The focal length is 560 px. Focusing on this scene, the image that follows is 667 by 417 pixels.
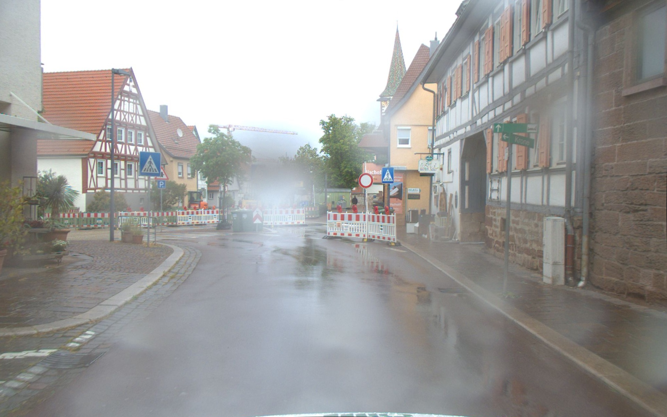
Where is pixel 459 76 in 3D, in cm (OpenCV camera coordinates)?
(444, -451, 2061)

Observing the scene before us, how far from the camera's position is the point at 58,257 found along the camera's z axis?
39.1 feet

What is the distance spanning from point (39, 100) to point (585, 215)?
37.6ft

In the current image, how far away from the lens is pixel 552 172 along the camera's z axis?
11.5 meters

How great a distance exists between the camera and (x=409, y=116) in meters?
34.2

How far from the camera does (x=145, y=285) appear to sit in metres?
9.92

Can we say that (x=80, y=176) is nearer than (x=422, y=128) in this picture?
No

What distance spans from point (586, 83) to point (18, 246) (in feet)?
37.4

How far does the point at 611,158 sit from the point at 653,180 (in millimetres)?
1240

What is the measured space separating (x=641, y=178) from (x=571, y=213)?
1768 millimetres

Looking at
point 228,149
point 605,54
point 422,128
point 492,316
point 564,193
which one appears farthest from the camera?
point 422,128

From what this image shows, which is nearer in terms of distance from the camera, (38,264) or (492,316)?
(492,316)

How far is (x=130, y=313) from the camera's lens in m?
7.65

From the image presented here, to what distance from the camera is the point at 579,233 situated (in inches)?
387

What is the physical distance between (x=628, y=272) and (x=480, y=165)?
11.4 metres

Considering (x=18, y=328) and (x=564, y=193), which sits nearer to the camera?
(x=18, y=328)

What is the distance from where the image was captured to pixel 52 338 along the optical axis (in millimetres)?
6241

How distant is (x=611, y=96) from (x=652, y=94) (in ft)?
3.64

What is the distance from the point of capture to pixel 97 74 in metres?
47.1

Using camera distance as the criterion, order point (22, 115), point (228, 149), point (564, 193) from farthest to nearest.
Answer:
1. point (228, 149)
2. point (22, 115)
3. point (564, 193)

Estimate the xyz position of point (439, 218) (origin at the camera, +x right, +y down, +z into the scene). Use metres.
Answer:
(3.84, 0.48, 21.36)

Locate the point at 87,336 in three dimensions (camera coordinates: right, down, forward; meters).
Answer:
(-2.82, 1.41, 6.29)

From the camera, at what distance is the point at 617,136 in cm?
930
